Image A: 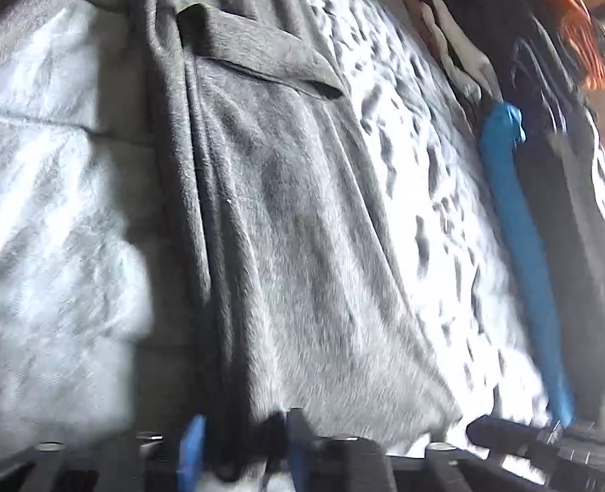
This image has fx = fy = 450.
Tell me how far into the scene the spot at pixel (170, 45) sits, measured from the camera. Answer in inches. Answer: 8.3 inches from the camera.
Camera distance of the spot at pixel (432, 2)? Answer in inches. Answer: 32.0 inches.
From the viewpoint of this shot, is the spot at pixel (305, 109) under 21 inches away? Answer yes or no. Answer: yes
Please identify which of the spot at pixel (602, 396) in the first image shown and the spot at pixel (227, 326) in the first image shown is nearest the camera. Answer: The spot at pixel (227, 326) in the first image shown is in front.
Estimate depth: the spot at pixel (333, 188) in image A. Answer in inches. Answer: About 10.9 inches from the camera.
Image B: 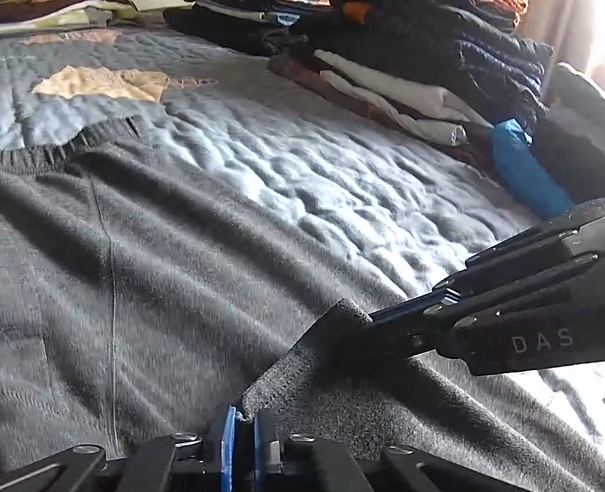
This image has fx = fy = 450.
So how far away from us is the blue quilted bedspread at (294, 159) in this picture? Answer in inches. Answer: Somewhere near 17.0 inches.
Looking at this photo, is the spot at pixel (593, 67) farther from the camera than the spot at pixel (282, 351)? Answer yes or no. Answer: yes
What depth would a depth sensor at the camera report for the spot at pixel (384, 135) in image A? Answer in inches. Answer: It's about 15.6 inches away.
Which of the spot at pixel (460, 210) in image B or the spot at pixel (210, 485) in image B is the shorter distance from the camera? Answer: The spot at pixel (210, 485) in image B is closer.
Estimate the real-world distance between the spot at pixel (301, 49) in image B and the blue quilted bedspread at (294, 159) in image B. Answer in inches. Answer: Looks like 18.3 inches.
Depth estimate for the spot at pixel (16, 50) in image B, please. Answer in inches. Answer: Maybe 29.1 inches.
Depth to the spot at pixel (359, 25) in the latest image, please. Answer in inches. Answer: The spot at pixel (359, 25) in the latest image sits about 27.0 inches away.
